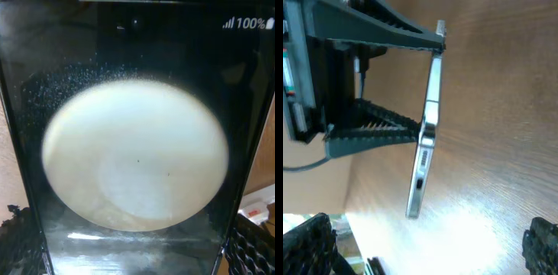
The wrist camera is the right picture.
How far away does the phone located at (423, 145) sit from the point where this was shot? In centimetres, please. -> Roughly 12.1 cm from the viewpoint.
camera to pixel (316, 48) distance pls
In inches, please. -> About 6.1 in from the camera.
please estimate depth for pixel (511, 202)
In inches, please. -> Roughly 10.3 in from the viewpoint.
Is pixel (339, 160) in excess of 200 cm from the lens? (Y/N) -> N
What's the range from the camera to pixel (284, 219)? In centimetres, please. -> About 220.1 cm from the camera.
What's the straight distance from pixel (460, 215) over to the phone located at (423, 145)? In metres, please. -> That's roughly 0.242 m.
